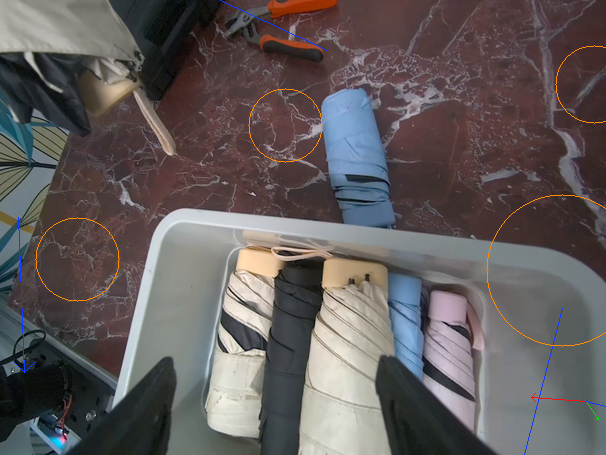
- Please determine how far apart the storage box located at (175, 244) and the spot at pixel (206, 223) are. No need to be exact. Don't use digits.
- Five centimetres
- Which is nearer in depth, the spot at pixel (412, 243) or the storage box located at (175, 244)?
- The spot at pixel (412, 243)
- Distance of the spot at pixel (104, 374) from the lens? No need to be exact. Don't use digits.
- Thirty-six centimetres
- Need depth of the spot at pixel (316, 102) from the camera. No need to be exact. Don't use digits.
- Thirty-six centimetres
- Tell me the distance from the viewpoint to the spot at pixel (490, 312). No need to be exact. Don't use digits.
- Twenty-three centimetres
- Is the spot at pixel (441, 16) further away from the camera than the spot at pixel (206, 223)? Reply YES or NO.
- YES
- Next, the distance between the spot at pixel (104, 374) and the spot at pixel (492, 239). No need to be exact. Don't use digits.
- Fifty-four centimetres
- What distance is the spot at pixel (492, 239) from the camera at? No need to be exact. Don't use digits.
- Twenty-eight centimetres
